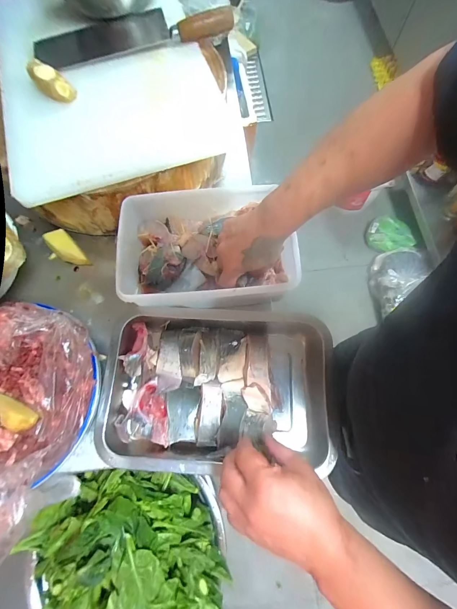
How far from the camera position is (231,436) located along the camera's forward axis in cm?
37.0

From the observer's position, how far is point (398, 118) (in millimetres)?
279

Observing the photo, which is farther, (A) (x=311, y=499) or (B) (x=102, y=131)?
(B) (x=102, y=131)

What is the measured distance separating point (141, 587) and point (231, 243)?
0.563 m

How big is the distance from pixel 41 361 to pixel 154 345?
0.147 m

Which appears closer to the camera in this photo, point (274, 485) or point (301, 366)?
point (274, 485)

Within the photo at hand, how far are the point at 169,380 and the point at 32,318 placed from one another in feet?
0.645

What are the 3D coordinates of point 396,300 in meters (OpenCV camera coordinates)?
(0.676, -0.017, 1.139)

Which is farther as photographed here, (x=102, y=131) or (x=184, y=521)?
(x=102, y=131)

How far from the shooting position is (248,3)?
49.04 inches

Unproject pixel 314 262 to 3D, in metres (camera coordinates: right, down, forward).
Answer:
(0.397, -0.195, 1.303)

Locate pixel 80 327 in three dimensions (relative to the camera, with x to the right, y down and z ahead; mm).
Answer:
(-204, 32, 389)

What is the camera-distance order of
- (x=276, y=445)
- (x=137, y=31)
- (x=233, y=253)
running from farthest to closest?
(x=137, y=31) > (x=233, y=253) > (x=276, y=445)

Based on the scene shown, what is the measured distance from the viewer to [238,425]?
380 millimetres

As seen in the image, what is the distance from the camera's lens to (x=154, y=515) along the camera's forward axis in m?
0.517

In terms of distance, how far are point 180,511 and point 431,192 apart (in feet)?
4.199

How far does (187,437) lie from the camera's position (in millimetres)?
385

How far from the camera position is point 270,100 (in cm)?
151.9

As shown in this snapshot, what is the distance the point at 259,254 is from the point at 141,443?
306 millimetres

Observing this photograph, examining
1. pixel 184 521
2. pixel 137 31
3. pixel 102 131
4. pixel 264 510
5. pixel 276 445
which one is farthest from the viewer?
pixel 102 131

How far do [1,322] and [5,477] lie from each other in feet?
0.582

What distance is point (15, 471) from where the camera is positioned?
0.321 m

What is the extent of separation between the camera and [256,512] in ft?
0.867
